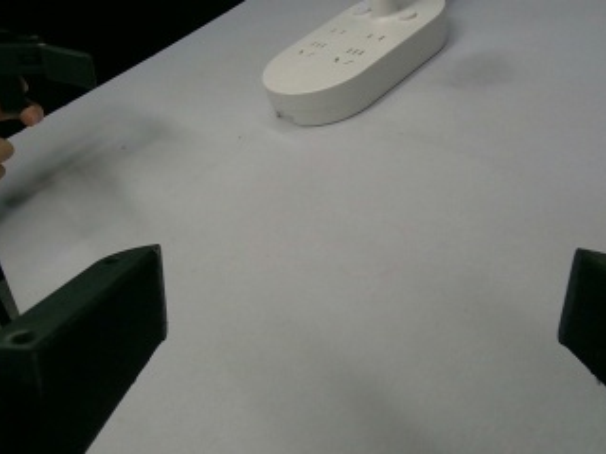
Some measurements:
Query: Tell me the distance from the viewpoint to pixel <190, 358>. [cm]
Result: ~21.0 cm.
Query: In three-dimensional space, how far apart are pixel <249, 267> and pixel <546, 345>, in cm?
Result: ~15.3 cm.
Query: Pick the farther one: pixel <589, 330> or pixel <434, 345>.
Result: Pixel <434, 345>.
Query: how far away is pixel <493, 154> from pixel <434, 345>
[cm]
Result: ~12.7 cm.
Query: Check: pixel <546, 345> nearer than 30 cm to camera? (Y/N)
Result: Y.
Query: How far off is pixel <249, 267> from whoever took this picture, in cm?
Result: ~23.9 cm.
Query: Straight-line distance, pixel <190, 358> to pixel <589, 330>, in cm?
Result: ~17.8 cm.
